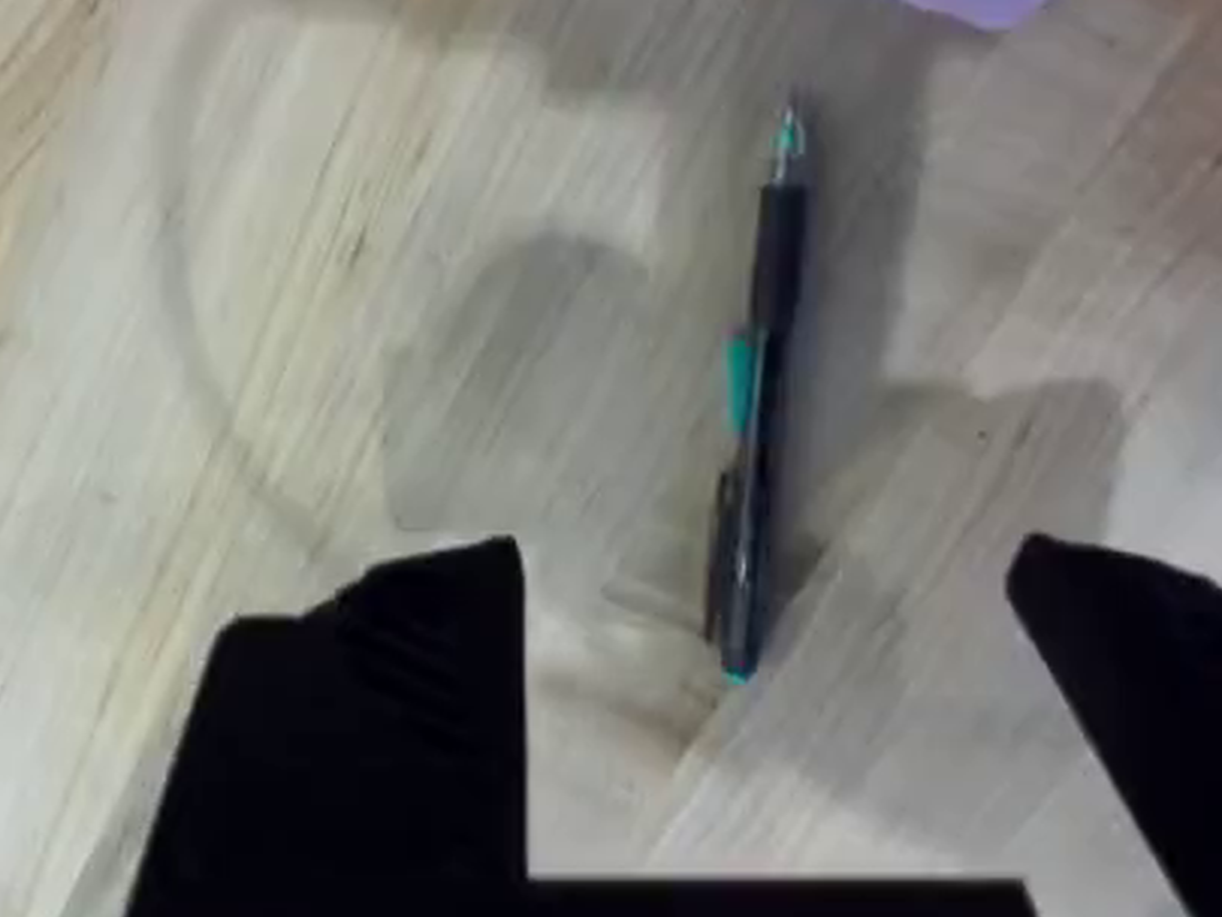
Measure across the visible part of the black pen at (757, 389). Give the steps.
Actual size ≈ 14.6 cm
Edges: (730, 676), (785, 106)
Apparent size = √((785 − 730)² + (676 − 106)²) = 573 px
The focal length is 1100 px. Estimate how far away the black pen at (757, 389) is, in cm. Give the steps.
Depth = focal length × actual size / apparent size = 1100 × 14.6 / 573 = 28.0 cm
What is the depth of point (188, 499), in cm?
30.8
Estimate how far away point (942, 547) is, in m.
0.288
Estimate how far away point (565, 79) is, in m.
0.265
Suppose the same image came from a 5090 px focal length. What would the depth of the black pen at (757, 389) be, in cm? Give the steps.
Depth = focal length × actual size / apparent size = 5090 × 14.6 / 573 = 129.7 cm
